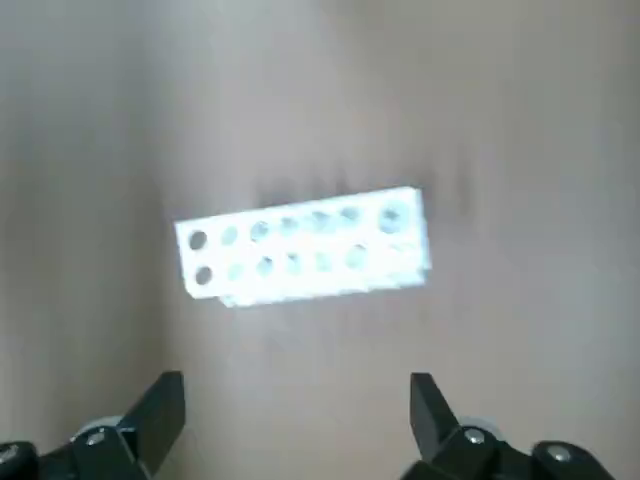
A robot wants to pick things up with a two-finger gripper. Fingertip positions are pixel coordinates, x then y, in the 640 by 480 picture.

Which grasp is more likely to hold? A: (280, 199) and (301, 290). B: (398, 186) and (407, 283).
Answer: A

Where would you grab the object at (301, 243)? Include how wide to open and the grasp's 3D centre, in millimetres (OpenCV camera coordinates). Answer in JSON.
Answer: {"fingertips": [[294, 196], [309, 289]], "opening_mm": 90, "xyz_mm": [-18, 2, 371]}

